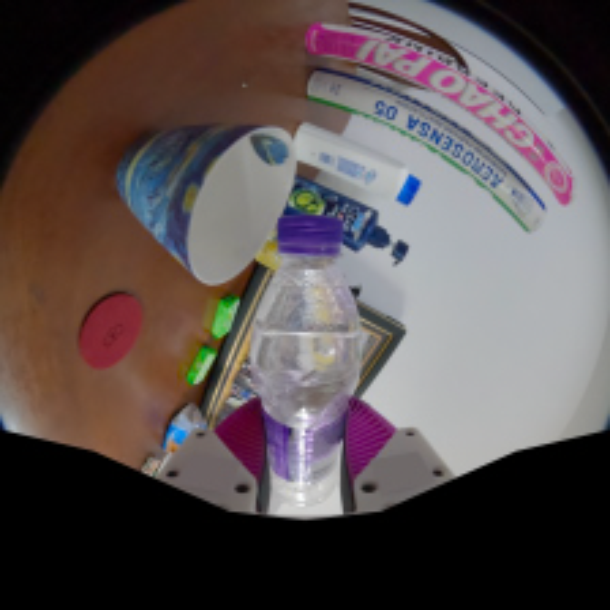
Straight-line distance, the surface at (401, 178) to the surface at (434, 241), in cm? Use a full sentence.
A straight line from the surface at (401, 178) to the surface at (434, 241) would be 26.4 centimeters long.
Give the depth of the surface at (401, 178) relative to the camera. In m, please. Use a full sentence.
The surface at (401, 178) has a depth from the camera of 0.281 meters.
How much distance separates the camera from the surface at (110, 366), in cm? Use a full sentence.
The distance from the camera to the surface at (110, 366) is 18.5 centimeters.
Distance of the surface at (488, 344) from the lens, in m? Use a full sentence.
From the viewpoint of this photo, the surface at (488, 344) is 0.502 meters away.
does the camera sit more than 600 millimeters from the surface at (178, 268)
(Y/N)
N
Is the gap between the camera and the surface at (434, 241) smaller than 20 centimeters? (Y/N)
N
